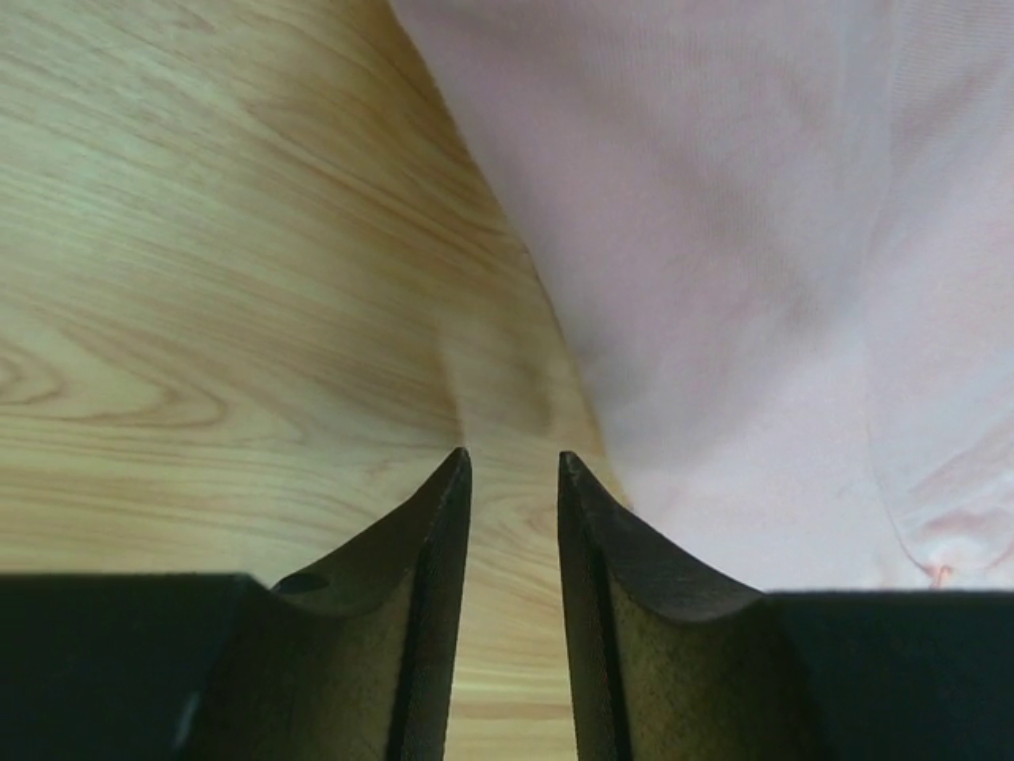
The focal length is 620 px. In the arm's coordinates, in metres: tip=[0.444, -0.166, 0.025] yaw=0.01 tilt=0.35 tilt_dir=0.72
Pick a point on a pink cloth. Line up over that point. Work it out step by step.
Pink cloth: at (754, 191)
Going straight down, the gripper lands at: (502, 442)
Offset right in the image: about 0.048 m
Offset up in the image: about 0.065 m
Image right, in the arm's axes = (cos(yaw), sin(yaw)) = (cos(0.01), sin(0.01)) = (1.000, 0.010)
Image up, in the arm's axes = (-sin(yaw), cos(yaw)) = (-0.010, 1.000)
Move = offset right * image right + offset up * image up = 0.048 * (1.000, 0.010) + 0.065 * (-0.010, 1.000) = (0.047, 0.065) m
Goal = tip + move = (0.444, -0.166) + (0.047, 0.065) = (0.491, -0.101) m
Length of the move = sqrt(0.047^2 + 0.065^2) = 0.080 m
Lined up already (within 0.02 m)? 0.080 >= 0.02, so no
